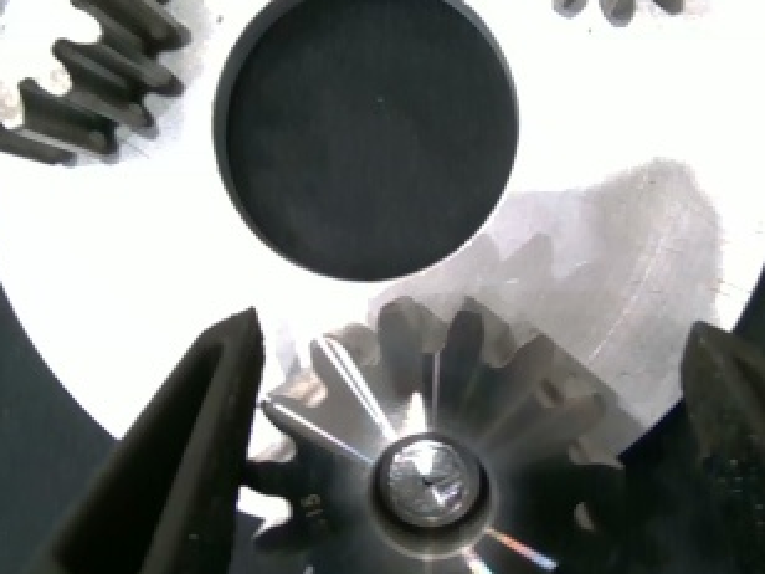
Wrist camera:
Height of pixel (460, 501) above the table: 3 cm.
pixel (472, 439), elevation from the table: 4 cm.
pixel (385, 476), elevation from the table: 4 cm.
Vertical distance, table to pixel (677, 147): 0 cm.
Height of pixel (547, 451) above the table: 4 cm.
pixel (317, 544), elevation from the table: 3 cm.
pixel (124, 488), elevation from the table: 6 cm.
